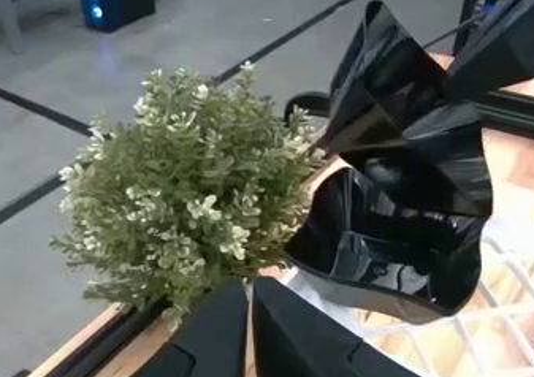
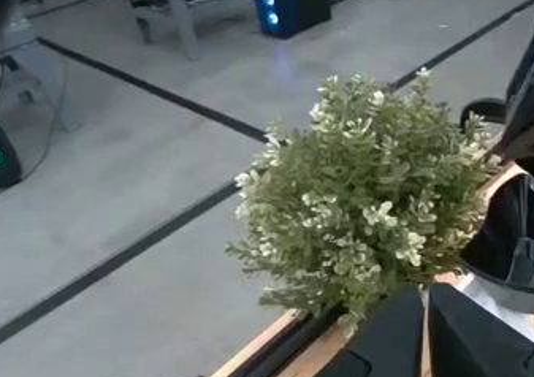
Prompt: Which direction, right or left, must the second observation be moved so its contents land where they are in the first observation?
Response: Left

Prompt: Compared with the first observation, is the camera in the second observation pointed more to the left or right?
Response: Left

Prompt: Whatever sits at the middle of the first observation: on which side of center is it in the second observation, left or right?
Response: Right

